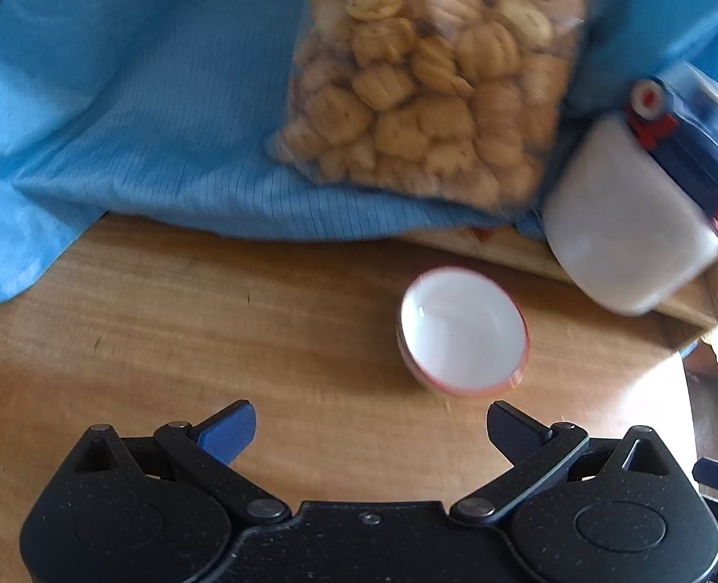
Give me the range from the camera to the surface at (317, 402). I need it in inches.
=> It's about 8.7 in away.
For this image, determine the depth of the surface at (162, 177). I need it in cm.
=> It's 22.3 cm away.
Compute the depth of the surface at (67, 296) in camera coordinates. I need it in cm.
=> Maybe 23.7 cm.
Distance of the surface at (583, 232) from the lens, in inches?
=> I'd estimate 7.2 in.
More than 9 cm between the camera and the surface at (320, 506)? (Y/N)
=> N
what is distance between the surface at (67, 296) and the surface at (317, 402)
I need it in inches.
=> Roughly 9.4 in.
